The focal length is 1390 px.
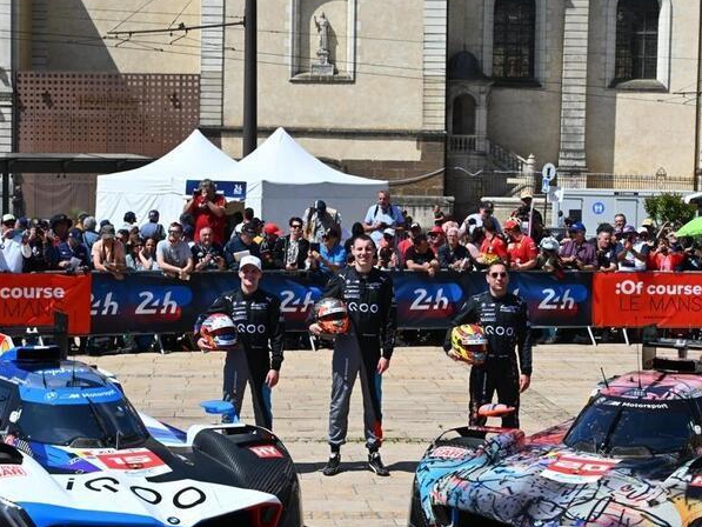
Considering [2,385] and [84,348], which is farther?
[84,348]

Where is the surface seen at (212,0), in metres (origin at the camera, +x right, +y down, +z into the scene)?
(-4.59, -8.69, 46.00)

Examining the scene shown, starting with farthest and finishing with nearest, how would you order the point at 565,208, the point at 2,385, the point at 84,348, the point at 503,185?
1. the point at 503,185
2. the point at 565,208
3. the point at 84,348
4. the point at 2,385

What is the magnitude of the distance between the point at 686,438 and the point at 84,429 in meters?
4.14

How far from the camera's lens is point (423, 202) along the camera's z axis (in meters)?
45.2

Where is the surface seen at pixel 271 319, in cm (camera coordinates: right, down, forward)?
(-70, 49, 1219)

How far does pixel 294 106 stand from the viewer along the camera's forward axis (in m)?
46.5

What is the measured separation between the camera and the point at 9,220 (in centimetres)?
2085

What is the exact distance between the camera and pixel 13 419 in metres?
9.63

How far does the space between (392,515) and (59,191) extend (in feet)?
114

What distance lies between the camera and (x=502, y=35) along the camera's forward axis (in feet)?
160

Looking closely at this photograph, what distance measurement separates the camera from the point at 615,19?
48.0 metres

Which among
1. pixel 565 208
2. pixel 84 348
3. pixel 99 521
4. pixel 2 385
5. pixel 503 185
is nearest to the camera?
pixel 99 521

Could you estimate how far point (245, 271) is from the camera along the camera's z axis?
471 inches

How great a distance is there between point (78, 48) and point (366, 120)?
10.5m

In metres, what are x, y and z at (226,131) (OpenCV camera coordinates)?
(-4.16, -4.42, 46.50)

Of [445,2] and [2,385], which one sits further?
[445,2]

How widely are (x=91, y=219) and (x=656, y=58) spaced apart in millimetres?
29082

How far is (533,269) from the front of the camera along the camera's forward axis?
22.1 m

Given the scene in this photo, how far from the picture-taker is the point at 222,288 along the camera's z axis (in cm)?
2056

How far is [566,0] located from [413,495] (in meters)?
40.5

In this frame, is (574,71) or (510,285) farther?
(574,71)

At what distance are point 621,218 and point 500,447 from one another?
57.6ft
